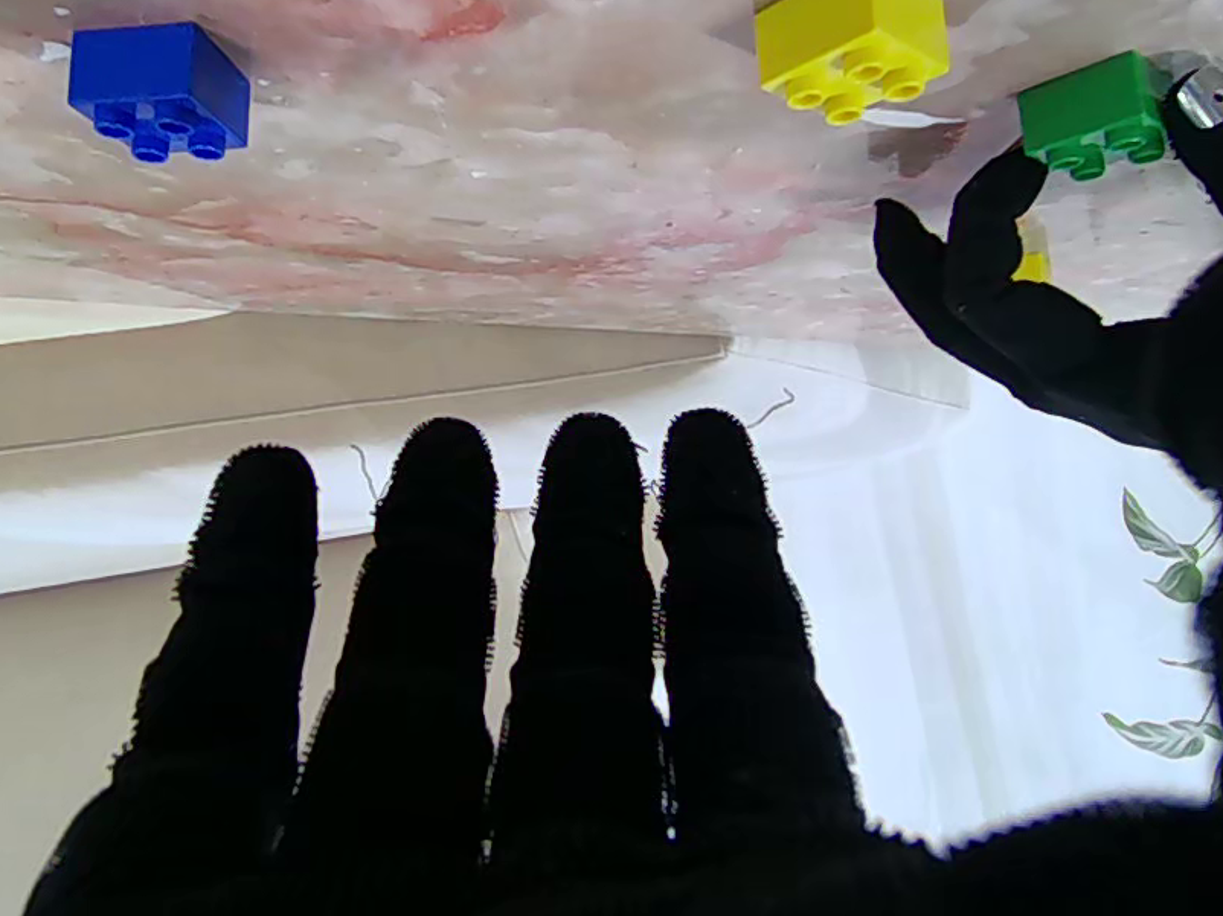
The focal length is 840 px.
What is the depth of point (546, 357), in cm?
57.2
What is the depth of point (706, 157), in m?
0.294
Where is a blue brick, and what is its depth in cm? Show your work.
Position in the image: (159, 87)
Endpoints: (157, 25), (161, 162)
Apparent size = √((161 − 157)² + (162 − 25)²) = 137 px
True size ≈ 3.5 cm
Distance = focal length × true size ÷ apparent size = 840 × 3.5 ÷ 137 = 21.5 cm
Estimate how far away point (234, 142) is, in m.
0.224
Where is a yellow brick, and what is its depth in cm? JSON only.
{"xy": [850, 29], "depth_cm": 18.2}
